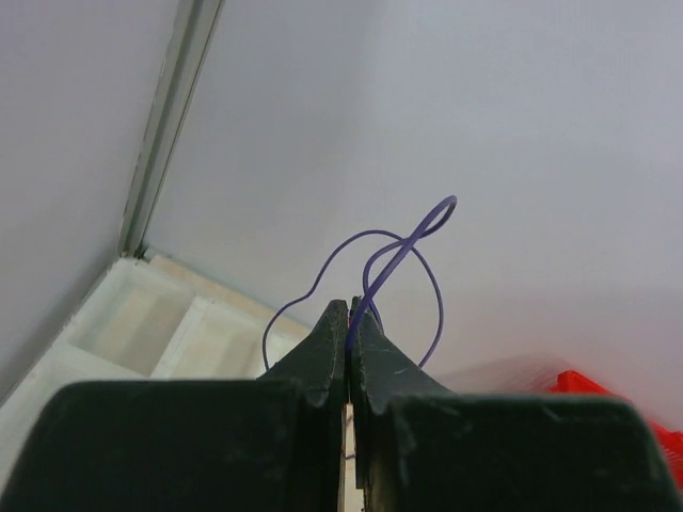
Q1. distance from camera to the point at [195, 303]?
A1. ~58 cm

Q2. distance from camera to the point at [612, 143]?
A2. ~44 cm

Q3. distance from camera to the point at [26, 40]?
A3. ~22 cm

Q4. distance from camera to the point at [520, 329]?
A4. ~68 cm

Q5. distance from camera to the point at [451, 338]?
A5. ~73 cm

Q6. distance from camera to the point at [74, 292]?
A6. ~55 cm

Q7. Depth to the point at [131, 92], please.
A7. ~40 cm

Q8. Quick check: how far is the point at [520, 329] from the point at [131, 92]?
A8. ~63 cm

